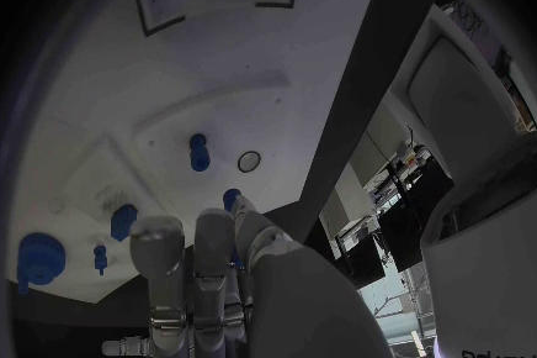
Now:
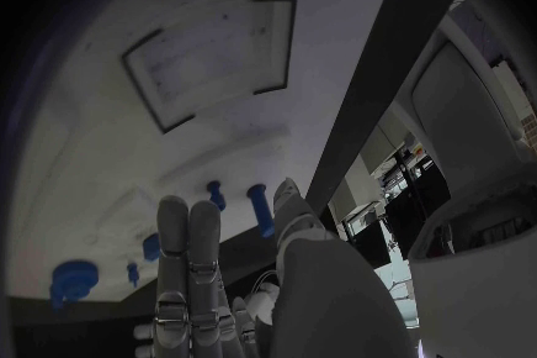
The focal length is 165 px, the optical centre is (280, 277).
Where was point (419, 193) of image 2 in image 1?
[413, 203]
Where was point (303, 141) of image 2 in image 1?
[305, 104]
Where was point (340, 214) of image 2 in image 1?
[333, 229]
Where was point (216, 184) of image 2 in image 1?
[200, 139]
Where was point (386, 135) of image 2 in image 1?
[377, 146]
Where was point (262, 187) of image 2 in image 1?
[257, 156]
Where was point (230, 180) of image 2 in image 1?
[219, 138]
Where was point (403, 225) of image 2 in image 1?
[398, 233]
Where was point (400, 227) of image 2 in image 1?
[396, 236]
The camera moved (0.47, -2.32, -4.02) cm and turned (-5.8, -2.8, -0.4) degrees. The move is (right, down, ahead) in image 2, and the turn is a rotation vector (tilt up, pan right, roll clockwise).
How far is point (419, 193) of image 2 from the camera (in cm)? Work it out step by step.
Match in image 1: (413, 203)
Lens distortion: too large to triangulate
Depth by eye ≈ 69.7 cm
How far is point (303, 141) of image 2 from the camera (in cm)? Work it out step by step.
Match in image 1: (305, 104)
Lens distortion: too large to triangulate
Depth by eye ≈ 13.5 cm
